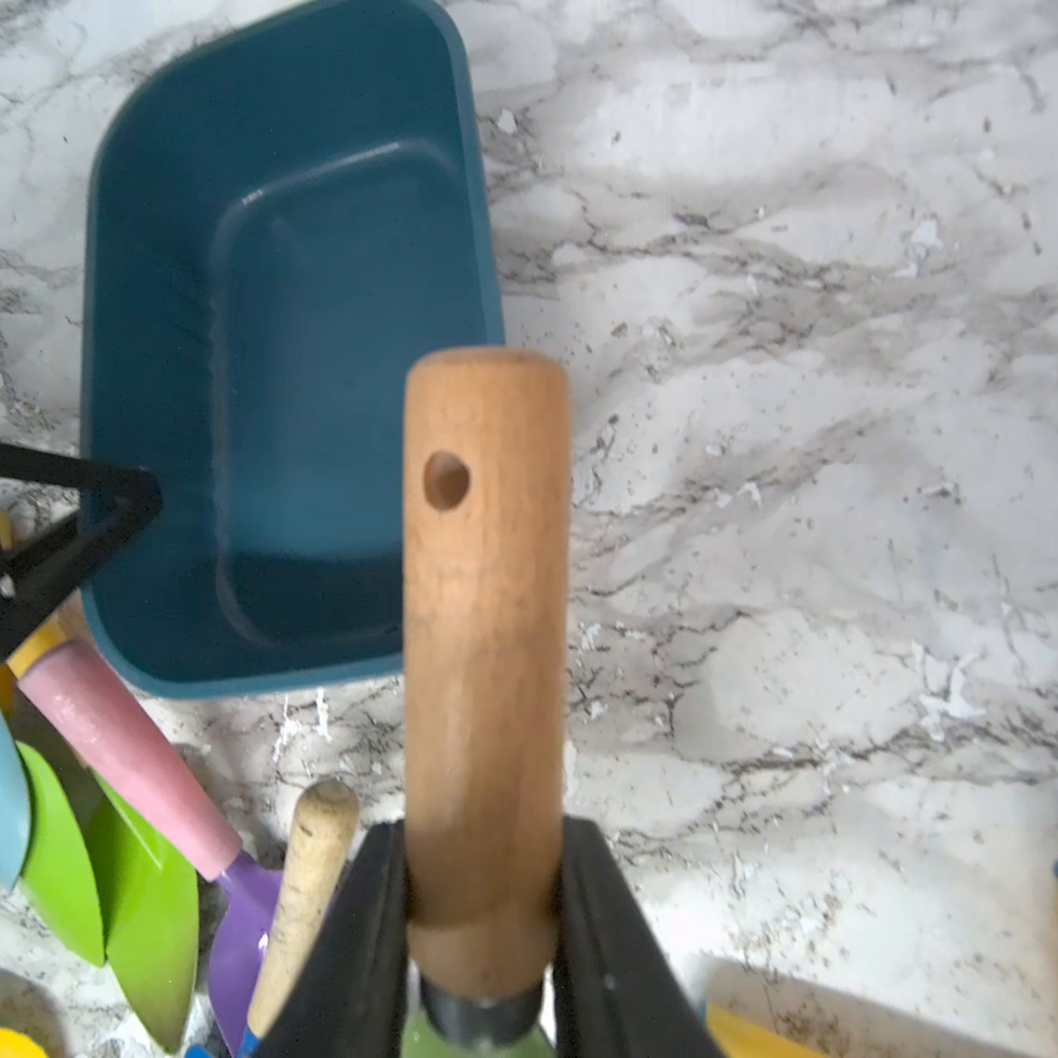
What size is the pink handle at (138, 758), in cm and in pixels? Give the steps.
Real span: about 9.9 cm
Edge pixels: (45, 655), (231, 862)
Span in the image = sqrt((231 - 45)^2 + (862 - 655)^2) = 278 px
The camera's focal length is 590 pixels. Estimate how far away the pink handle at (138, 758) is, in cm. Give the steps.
Distance from the camera = focal length * real span / span in the image = 590 * 9.9 / 278 = 21.0 cm
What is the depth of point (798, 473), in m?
0.221
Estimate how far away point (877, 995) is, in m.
0.190
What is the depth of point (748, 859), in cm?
20.5
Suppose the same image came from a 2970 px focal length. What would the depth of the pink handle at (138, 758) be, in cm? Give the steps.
Distance from the camera = focal length * real span / span in the image = 2970 * 9.9 / 278 = 105.8 cm
